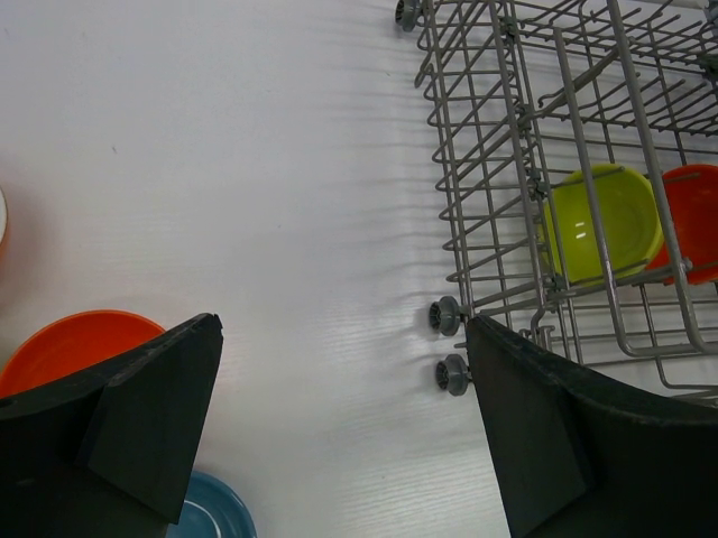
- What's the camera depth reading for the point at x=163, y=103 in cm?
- Somewhere near 38.6 centimetres.
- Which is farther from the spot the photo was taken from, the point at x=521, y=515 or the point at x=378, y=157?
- My answer is the point at x=378, y=157.
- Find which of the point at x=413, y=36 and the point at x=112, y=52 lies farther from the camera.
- I think the point at x=413, y=36.
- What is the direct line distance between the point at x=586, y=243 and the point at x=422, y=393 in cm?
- About 21.4 centimetres.
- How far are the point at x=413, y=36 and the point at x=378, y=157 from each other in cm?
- Best guess: 16.4 centimetres.
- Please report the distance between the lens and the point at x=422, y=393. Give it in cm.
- 38.7 centimetres.
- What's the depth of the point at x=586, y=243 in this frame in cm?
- Close to 42.0 centimetres.
